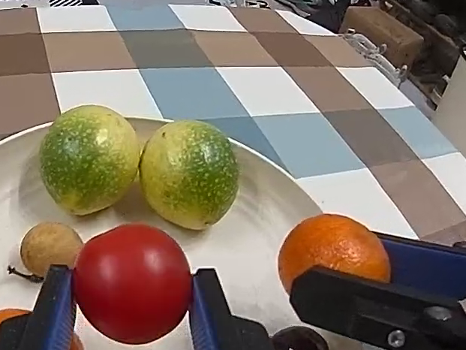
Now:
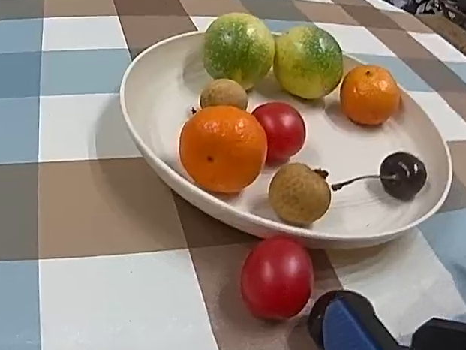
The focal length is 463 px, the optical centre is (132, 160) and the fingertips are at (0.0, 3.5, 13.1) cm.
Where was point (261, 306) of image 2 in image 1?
out of view
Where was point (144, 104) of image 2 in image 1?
out of view
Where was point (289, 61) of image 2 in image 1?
[158, 182]
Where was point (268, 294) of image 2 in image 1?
out of view
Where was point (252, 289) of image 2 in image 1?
out of view
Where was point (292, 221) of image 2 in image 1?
out of view
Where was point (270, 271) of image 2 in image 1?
out of view
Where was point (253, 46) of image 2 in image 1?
[99, 162]
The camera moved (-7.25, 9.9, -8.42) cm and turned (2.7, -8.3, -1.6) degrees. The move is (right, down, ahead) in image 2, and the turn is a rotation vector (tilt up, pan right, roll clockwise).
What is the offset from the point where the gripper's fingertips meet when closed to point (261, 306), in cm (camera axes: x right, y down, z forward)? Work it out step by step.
Same point in image 1: out of view, so can't triangulate
Estimated depth ≈ 19.9 cm
Right of the camera ≈ 5.9 cm
Down from the camera ≈ 6.7 cm
Offset = (right, down, depth) - fingertips = (5.9, 6.7, 19.9) - (0.0, 3.5, 13.1) = (5.9, 3.2, 6.8) cm
If I closed now, would that point be between the fingertips? no
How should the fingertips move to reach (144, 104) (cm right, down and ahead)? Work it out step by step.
Same point in image 1: out of view, so can't triangulate
Estimated depth ≈ 32.1 cm
Right of the camera = (x - centre x) × depth / focal length = (144 - 132) × 32.1 / 463 = 0.8 cm
Down from the camera = (y - centre y) × depth / focal length = (104 - 160) × 32.1 / 463 = -3.9 cm
Offset = (right, down, depth) - fingertips = (0.8, -3.9, 32.1) - (0.0, 3.5, 13.1) = (0.8, -7.4, 19.0) cm
If I closed now, would that point be between the fingertips? no
